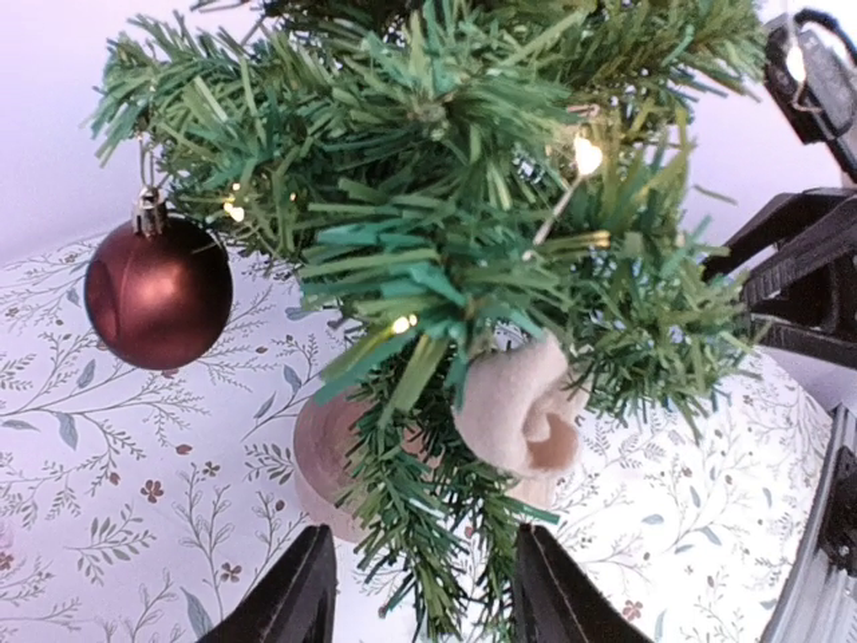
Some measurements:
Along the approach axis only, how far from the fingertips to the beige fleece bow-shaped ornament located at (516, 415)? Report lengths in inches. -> Around 1.2in forward.
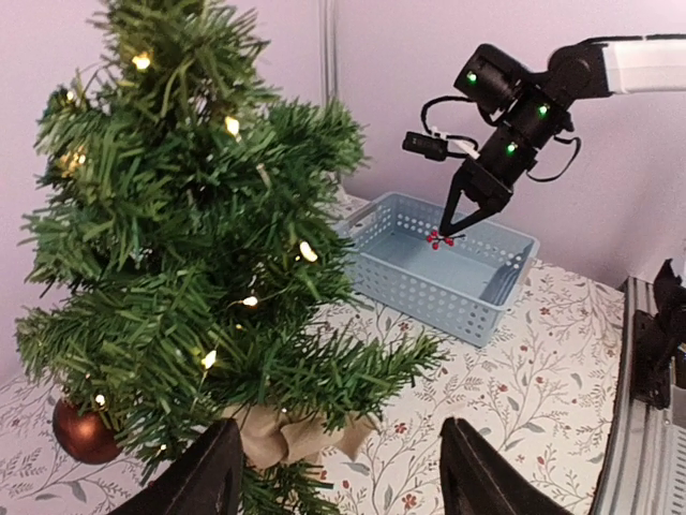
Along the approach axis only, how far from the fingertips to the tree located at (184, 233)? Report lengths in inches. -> Around 2.8in forward.
